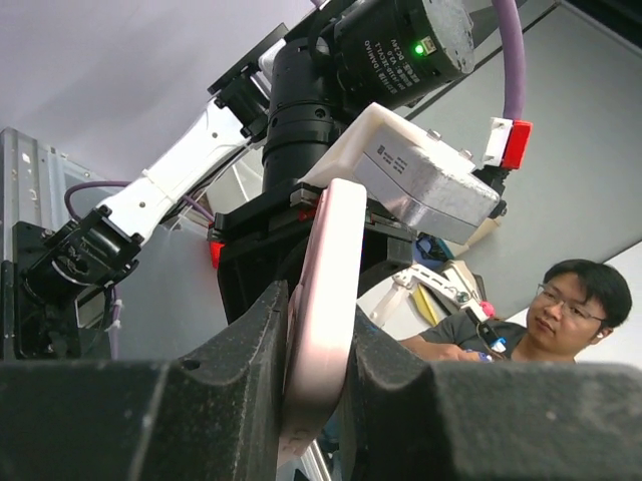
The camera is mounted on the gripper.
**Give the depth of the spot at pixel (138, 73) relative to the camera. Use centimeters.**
Roughly 61.3 centimeters from the viewpoint.

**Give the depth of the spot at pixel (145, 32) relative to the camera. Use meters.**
That's 0.564 meters.

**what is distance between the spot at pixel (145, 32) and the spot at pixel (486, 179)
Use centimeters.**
I get 58.9 centimeters.

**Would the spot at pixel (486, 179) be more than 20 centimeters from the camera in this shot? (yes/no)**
No.

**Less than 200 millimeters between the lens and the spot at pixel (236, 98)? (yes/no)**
No.

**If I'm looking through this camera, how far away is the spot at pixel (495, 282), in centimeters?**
Approximately 241.2 centimeters.

